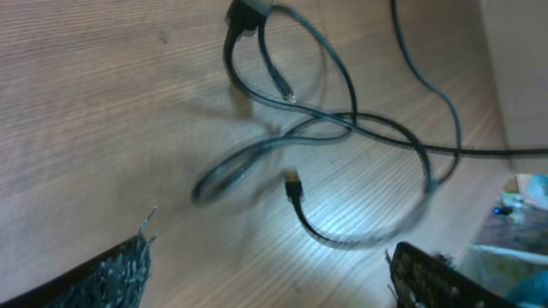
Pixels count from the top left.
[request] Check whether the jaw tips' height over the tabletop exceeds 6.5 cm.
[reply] Yes.
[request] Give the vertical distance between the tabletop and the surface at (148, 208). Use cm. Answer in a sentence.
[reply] It's 0.0 cm up.
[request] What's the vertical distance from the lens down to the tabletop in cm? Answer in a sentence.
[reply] The camera is at 21.0 cm.
